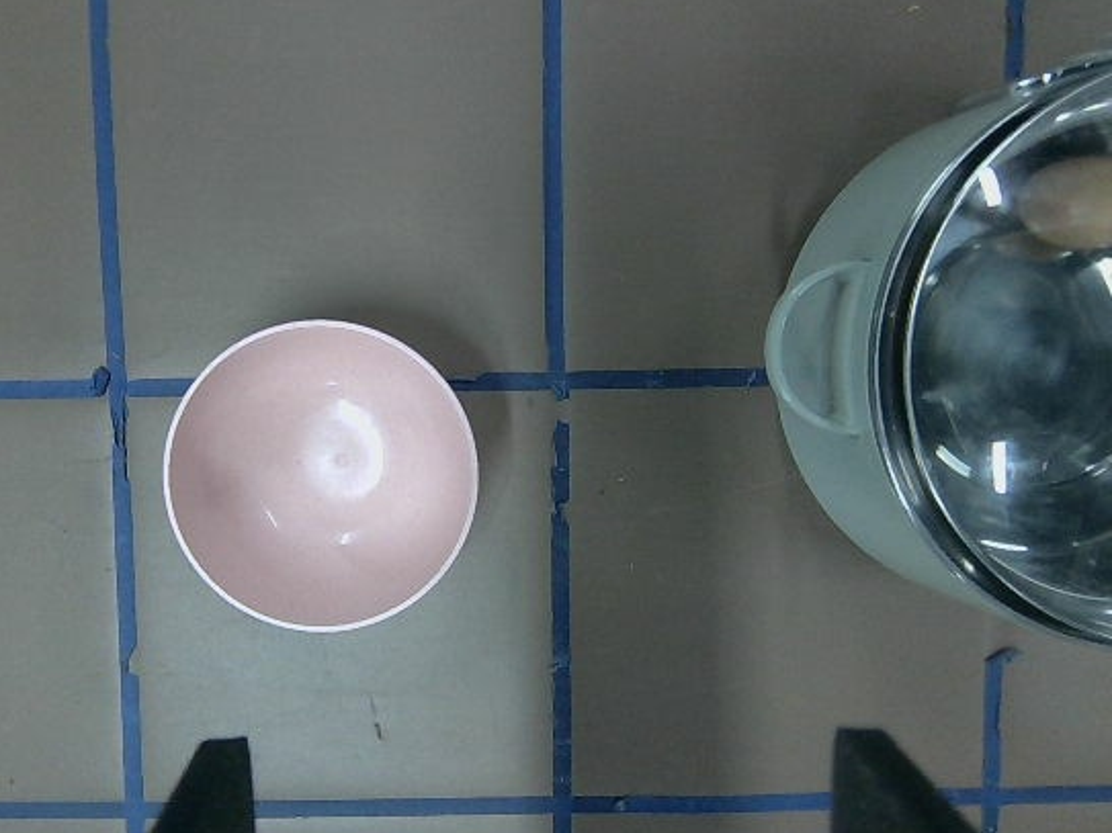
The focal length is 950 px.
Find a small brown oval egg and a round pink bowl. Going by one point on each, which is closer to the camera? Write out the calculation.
Small brown oval egg: pixel (1063, 201), depth: about 43.2 cm
Round pink bowl: pixel (322, 467), depth: about 51.1 cm
Comparison: 43.2 < 51.1
Closer: small brown oval egg
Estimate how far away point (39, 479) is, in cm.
52.1
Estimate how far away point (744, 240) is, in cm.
50.8
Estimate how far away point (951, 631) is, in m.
0.522
